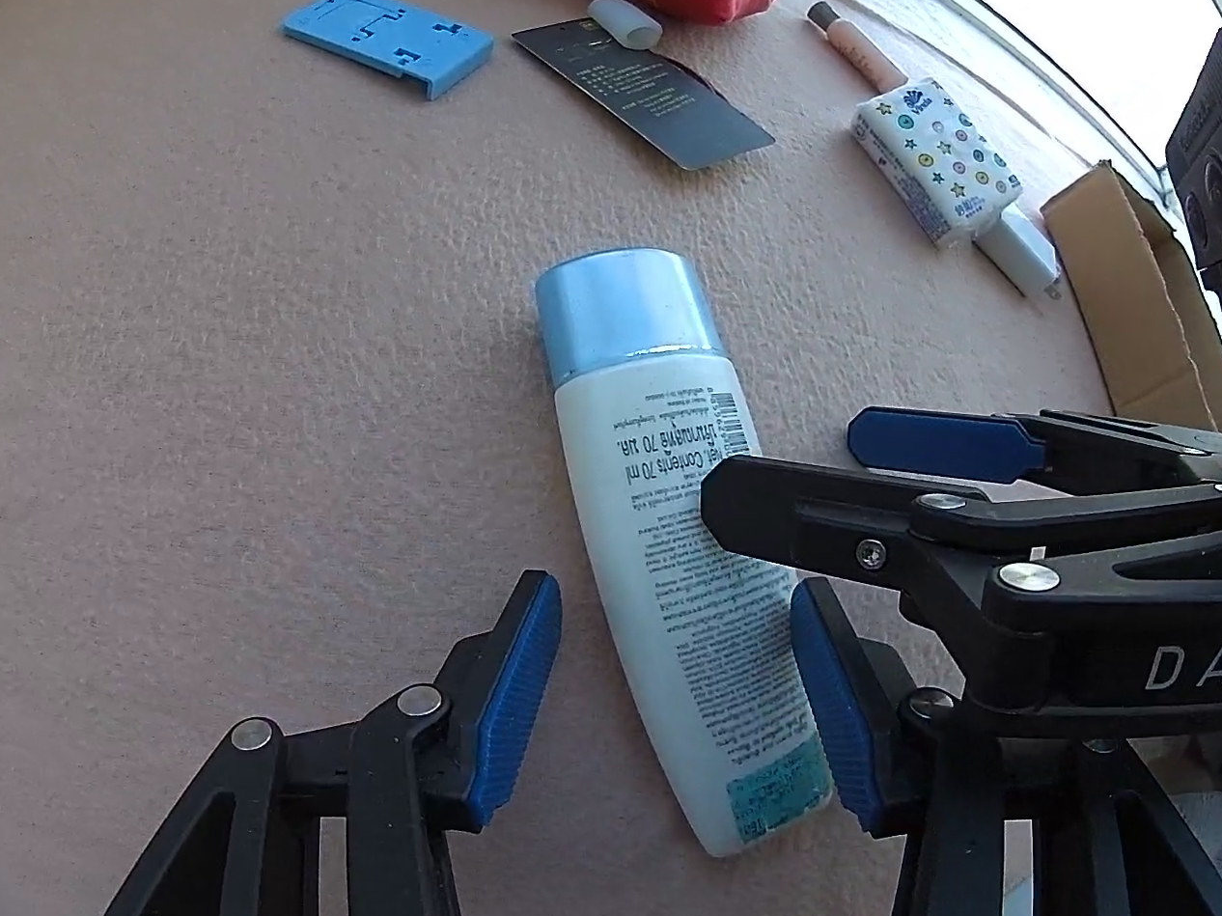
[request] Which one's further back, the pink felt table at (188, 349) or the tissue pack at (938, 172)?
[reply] My answer is the tissue pack.
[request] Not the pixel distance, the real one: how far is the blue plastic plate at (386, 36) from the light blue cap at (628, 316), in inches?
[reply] roughly 5.6 inches
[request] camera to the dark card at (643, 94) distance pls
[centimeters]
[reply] 18.9 centimeters.
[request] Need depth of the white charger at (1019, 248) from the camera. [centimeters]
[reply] Its depth is about 25.3 centimeters.
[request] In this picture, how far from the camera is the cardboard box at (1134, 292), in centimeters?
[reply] Close to 26.4 centimeters.
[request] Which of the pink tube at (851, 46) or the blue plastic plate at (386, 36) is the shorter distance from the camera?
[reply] The blue plastic plate is in front.
